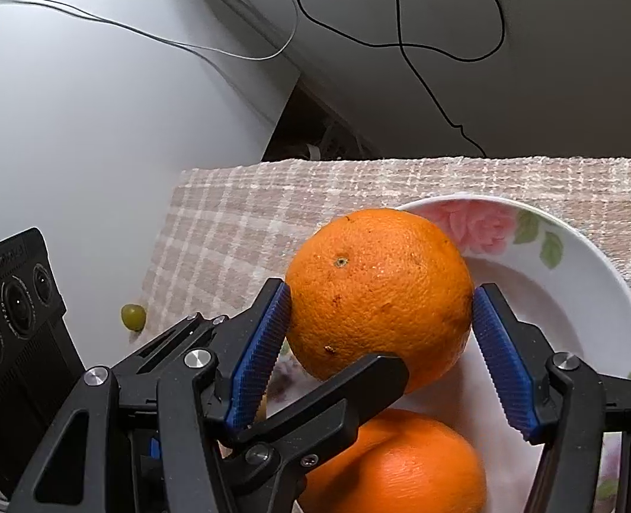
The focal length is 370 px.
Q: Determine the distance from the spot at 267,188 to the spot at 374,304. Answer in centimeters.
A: 22.0 cm
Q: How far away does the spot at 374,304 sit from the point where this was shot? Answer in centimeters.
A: 11.2 cm
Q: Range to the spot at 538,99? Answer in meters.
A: 0.436 m
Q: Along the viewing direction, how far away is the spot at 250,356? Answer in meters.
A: 0.089 m
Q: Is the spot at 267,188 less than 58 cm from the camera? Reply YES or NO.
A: YES
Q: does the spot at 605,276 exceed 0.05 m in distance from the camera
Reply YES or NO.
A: YES
